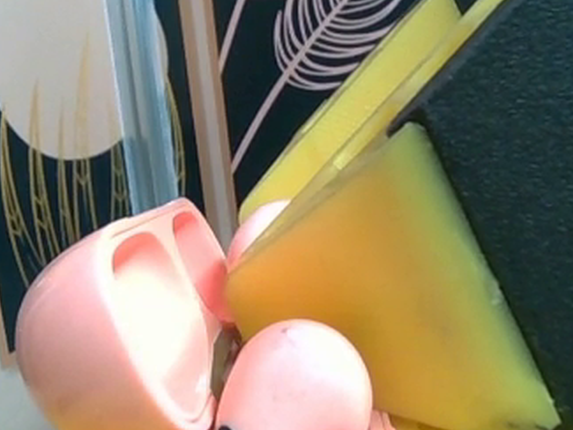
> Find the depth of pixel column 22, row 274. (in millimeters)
Roughly 677 millimeters.
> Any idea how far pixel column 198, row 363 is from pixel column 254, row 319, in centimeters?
Roughly 0.9 centimeters.
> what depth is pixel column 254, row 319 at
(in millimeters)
Roughly 86 millimeters.
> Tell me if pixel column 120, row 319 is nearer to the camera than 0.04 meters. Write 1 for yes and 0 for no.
0
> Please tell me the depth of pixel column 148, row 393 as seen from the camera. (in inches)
Roughly 2.9 inches.
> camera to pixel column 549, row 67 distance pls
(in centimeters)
Roughly 6.1 centimeters.
